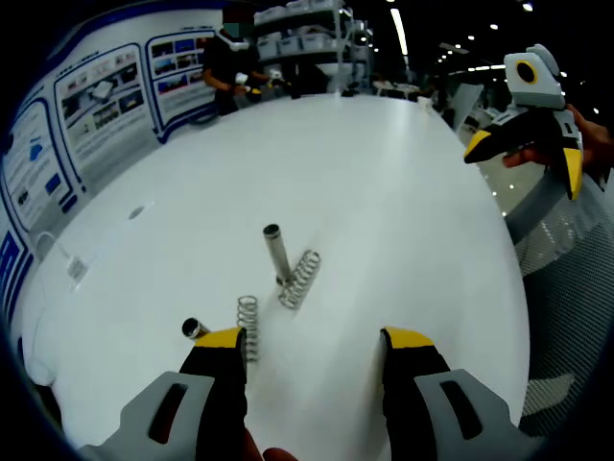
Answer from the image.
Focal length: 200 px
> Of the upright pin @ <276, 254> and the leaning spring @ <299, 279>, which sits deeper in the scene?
The leaning spring
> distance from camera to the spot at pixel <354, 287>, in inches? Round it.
Approx. 6 inches
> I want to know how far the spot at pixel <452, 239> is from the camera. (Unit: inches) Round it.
Approx. 7 inches
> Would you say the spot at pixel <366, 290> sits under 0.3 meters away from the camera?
Yes
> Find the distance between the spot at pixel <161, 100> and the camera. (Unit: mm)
Approx. 1268 millimeters
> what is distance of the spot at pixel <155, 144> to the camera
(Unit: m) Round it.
Approx. 0.69 meters
